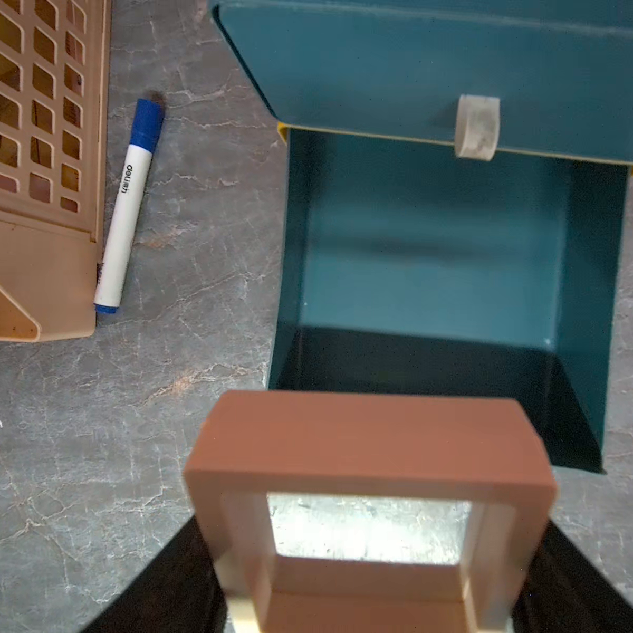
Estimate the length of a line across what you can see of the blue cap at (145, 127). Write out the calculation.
True size ≈ 3.1 cm
Edge pixels: (141, 147), (152, 102)
Apparent size = √((152 − 141)² + (147 − 102)²) = 46 px
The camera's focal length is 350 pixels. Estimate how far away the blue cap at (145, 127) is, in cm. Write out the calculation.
Depth = focal length × true size ÷ apparent size = 350 × 3.1 ÷ 46 = 23.6 cm
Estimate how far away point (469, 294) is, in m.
0.249
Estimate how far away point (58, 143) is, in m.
0.229
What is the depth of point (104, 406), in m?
0.264
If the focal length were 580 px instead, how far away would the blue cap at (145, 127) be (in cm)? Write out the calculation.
Depth = focal length × true size ÷ apparent size = 580 × 3.1 ÷ 46 = 39.1 cm
